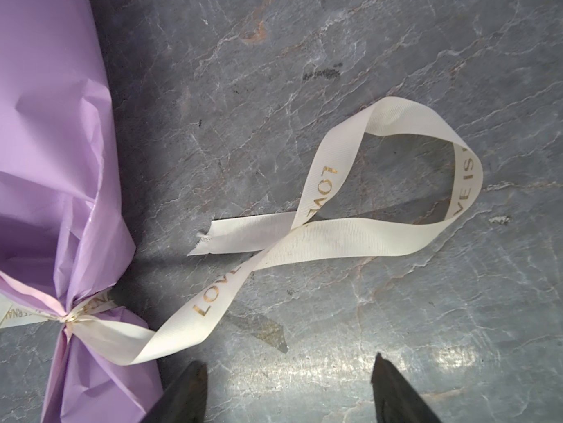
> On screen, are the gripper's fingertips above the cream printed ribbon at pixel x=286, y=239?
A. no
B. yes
A
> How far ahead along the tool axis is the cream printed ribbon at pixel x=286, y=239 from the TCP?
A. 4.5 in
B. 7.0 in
A
